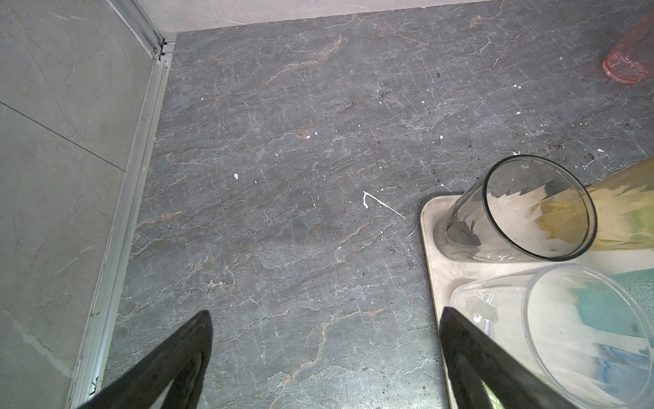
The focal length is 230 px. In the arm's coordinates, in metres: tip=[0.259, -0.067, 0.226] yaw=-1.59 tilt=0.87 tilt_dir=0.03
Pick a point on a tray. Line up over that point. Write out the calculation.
Tray: pixel (433, 247)
Going straight down, the gripper lands at: (334, 307)
Error right in the picture ≈ 0.134 m
Error up in the picture ≈ 0.068 m
Picture right, in the arm's axes = (cos(yaw), sin(yaw)) = (cos(-1.59), sin(-1.59)) = (-0.019, -1.000)
Picture up, in the arm's axes = (-sin(yaw), cos(yaw)) = (1.000, -0.019)
Move = error right · picture right + error up · picture up = 0.134 · (-0.019, -1.000) + 0.068 · (1.000, -0.019) = (0.065, -0.135) m
Target = tip + move = (0.259, -0.067) + (0.065, -0.135) = (0.324, -0.202) m
Distance to move = √(0.065² + (-0.135)²) = 0.150 m
Lined up already (within 0.02 m)? 0.150 ≥ 0.02, so no
